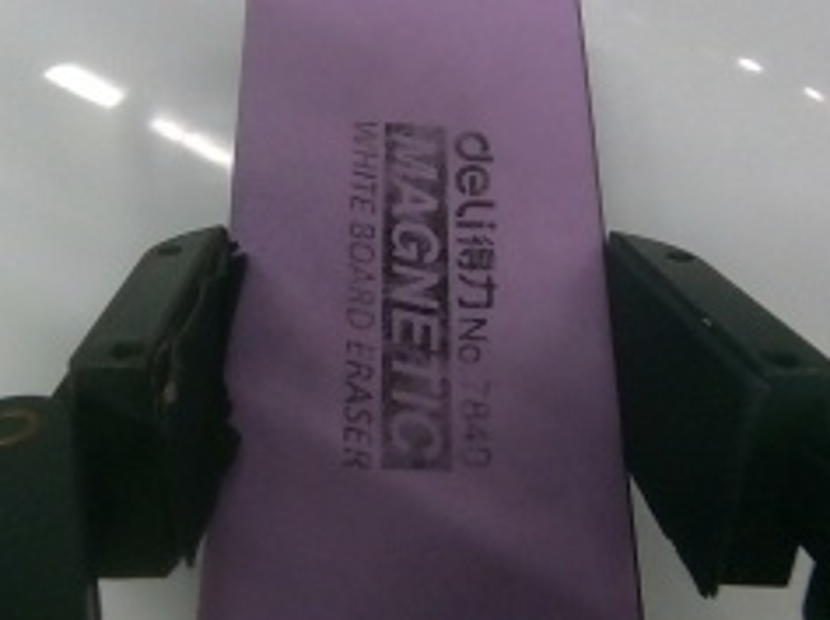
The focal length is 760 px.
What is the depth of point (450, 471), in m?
0.08
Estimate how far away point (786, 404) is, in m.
0.07
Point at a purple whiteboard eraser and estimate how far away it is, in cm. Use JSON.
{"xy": [418, 541], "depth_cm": 8.0}
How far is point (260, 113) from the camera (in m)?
0.10
